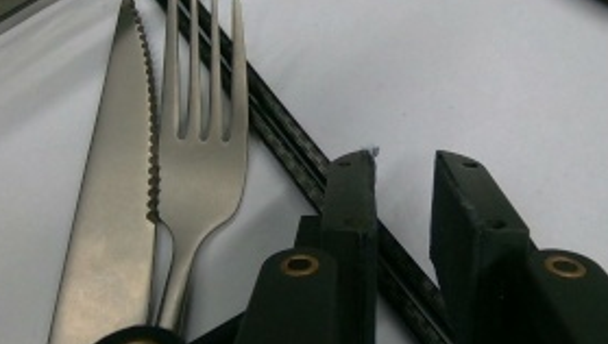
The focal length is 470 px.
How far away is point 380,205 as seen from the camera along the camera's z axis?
0.131 m

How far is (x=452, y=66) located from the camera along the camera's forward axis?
0.477 feet

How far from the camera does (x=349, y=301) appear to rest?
0.075 meters

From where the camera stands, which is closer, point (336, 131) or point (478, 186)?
point (478, 186)

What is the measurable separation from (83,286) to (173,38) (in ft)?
0.251

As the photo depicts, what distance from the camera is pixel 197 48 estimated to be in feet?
0.493

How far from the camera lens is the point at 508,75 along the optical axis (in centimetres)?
14.3

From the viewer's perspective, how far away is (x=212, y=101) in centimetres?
14.3

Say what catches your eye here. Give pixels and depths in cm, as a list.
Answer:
- steel fork [199,129]: 14.0 cm
- chopsticks [271,118]: 14.0 cm
- serrated knife [112,216]: 12.8 cm

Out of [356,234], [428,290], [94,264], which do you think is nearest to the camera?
[356,234]

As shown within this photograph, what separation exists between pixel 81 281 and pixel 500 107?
124 mm

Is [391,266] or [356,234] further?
[391,266]

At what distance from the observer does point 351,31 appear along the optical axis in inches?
5.98

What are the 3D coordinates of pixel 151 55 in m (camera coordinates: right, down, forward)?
(-0.046, -0.036, 0.152)

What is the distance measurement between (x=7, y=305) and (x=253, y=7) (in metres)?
0.108

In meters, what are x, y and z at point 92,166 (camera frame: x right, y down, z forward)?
(-0.056, -0.002, 0.134)

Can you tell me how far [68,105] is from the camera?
0.147 metres

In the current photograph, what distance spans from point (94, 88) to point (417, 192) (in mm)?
100
